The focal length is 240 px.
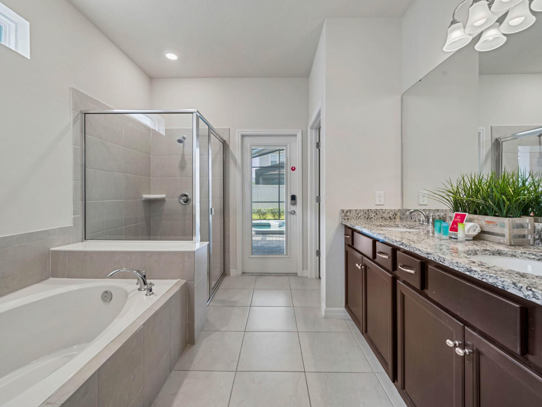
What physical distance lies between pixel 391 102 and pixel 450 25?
2.13 feet

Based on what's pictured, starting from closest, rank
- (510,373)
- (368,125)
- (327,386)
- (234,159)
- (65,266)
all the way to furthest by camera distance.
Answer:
(510,373) < (327,386) < (65,266) < (368,125) < (234,159)

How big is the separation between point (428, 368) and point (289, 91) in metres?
3.09

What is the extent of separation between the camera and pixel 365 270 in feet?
5.51

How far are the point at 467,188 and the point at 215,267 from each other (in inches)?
95.1

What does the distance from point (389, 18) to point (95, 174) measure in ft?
9.49

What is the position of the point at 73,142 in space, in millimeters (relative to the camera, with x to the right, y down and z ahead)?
(-1584, -491, 1949)

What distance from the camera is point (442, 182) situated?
1.71m

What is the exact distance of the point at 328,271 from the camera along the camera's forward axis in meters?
2.20

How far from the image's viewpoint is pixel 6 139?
1.45 metres

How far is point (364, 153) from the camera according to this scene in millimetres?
2142

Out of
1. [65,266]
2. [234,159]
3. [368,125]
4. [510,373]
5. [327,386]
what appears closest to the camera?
[510,373]

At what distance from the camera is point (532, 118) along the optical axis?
1099 millimetres

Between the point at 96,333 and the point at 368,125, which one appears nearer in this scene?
the point at 96,333

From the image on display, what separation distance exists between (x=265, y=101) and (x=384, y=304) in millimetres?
2724

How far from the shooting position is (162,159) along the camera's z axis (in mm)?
2211

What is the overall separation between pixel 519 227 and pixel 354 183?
115cm

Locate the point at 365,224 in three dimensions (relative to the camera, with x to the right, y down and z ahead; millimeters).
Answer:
(697, 158, 1812)

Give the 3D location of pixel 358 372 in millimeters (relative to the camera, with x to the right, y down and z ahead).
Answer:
(545, 1055, 1532)

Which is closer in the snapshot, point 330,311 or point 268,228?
point 330,311

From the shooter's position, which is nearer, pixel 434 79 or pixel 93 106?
pixel 434 79

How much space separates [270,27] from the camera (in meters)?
2.24

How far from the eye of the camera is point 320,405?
4.25ft
